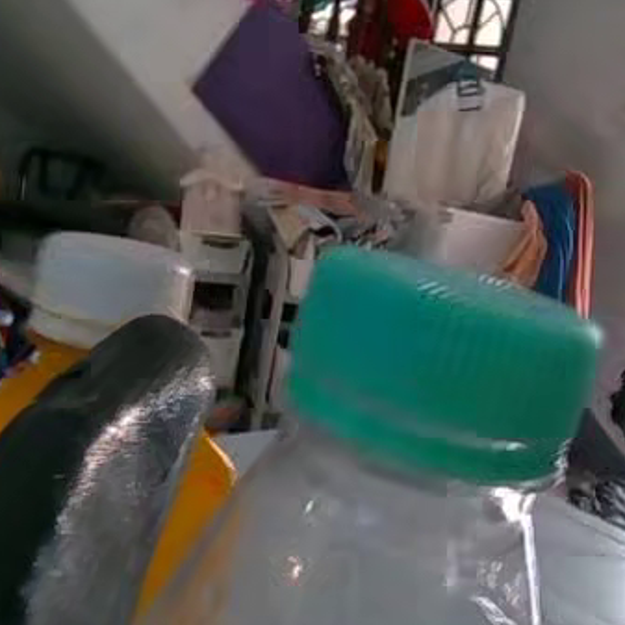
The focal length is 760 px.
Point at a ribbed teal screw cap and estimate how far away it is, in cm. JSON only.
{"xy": [446, 371], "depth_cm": 7.9}
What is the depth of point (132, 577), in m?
0.07
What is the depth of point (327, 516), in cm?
8.7
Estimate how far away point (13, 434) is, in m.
0.07
